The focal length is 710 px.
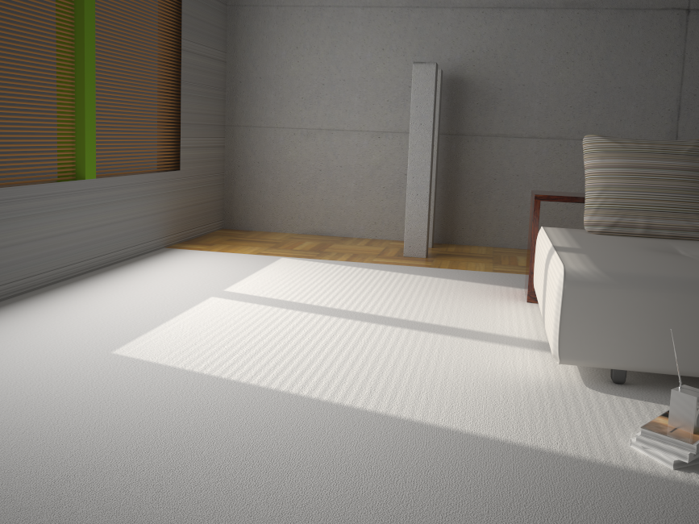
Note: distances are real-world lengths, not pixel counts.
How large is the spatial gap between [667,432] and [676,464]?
0.35 ft

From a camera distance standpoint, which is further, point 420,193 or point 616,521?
point 420,193

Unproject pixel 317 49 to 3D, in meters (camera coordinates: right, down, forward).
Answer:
(-0.33, -2.14, 7.08)

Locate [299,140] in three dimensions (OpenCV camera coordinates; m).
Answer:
(-0.51, -1.25, 7.27)

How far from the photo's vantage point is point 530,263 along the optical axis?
466cm

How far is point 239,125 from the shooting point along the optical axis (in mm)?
7374

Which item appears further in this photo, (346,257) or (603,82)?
(603,82)

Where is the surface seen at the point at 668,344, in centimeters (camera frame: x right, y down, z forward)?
(136, 35, 303)

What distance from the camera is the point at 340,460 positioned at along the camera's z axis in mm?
2360

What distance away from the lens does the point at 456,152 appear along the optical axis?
6.98m

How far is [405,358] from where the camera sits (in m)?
3.44

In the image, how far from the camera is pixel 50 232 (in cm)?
462

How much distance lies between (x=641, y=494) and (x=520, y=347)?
4.93 feet

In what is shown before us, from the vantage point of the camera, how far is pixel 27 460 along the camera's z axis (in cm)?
229

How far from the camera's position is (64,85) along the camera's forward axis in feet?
15.5

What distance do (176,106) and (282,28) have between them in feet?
4.81

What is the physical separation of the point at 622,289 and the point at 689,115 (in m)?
4.26

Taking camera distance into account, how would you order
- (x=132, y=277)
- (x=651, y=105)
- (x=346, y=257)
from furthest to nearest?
1. (x=651, y=105)
2. (x=346, y=257)
3. (x=132, y=277)

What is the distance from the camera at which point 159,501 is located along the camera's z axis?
6.79ft

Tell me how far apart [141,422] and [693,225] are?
10.6ft

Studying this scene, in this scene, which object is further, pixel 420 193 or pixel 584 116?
pixel 584 116

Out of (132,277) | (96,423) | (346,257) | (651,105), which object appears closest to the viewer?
(96,423)

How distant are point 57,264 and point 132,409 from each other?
93.3 inches
